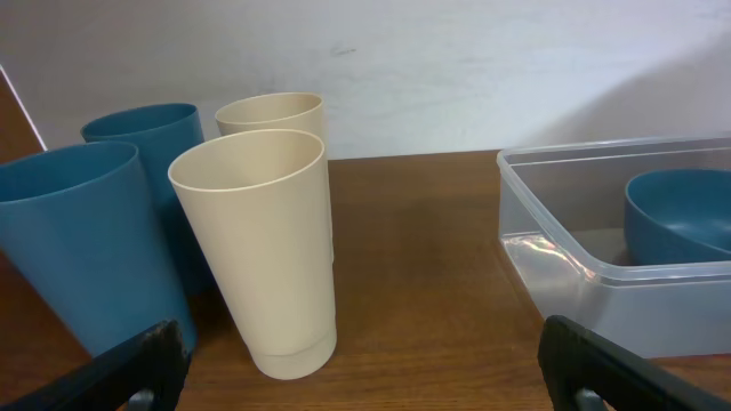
Operator: Which of the blue cup located at (82, 240) and the blue bowl located at (676, 199) is closer to the fingertips of the robot arm? Answer in a sentence.
Robot: Comparing distances from the fingertips to the blue cup located at (82, 240) and to the blue bowl located at (676, 199), the shorter one belongs to the blue cup.
